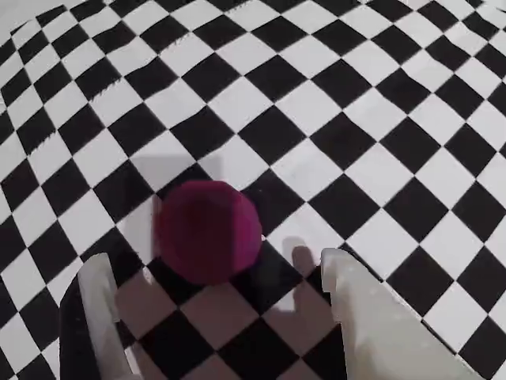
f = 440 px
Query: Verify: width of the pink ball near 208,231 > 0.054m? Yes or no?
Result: no
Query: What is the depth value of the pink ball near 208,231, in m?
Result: 0.124
